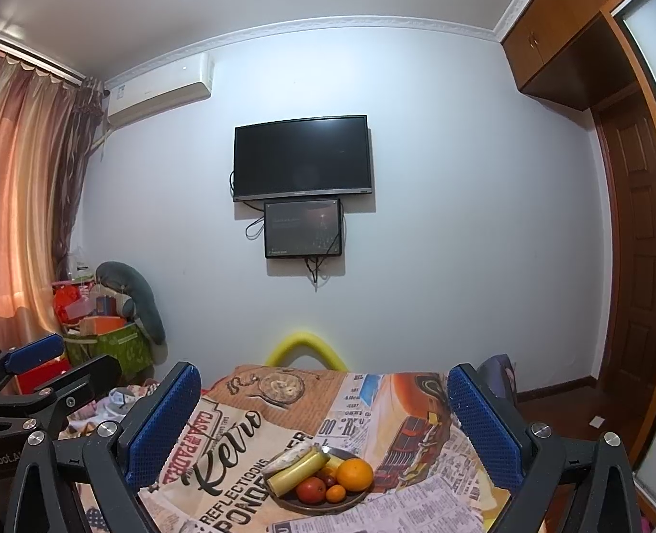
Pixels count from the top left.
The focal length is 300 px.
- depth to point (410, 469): 0.44 metres
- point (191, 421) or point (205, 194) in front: point (191, 421)
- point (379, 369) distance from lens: 1.54 metres
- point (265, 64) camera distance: 1.51 metres
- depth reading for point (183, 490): 0.36 metres
